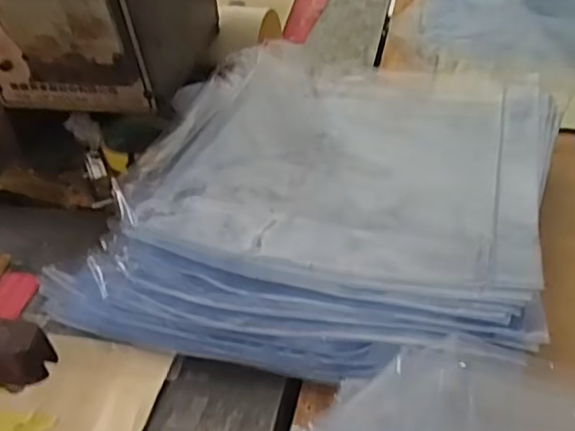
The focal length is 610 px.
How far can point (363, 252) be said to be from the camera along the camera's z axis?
43.3 cm

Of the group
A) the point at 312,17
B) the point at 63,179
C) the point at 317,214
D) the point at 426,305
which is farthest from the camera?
the point at 312,17

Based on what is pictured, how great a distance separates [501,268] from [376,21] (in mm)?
528

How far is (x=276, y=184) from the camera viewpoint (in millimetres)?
498

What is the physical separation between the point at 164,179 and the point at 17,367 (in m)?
0.193

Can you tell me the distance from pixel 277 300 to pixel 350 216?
98 millimetres

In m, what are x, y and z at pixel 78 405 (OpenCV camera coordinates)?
(-0.138, 0.125, 0.408)

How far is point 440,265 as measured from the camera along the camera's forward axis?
0.408 meters

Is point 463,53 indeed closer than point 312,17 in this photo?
Yes

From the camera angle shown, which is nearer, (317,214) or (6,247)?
(317,214)

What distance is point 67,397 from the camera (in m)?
0.414

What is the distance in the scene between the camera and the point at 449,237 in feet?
1.432

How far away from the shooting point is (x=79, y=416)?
40.1cm

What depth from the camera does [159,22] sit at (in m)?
0.528

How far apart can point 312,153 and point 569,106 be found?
29.9 centimetres

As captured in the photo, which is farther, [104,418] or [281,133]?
[281,133]

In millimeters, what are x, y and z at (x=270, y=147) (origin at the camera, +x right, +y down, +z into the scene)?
(-14, -59, 533)

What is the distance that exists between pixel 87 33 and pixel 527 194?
0.365 meters

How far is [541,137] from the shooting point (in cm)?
50.1

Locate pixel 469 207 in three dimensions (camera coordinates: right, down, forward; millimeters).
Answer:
(140, -6, 462)

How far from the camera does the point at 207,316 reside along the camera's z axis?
410 mm

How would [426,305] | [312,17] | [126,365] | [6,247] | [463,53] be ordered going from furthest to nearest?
[312,17], [463,53], [6,247], [126,365], [426,305]

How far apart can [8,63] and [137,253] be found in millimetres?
238
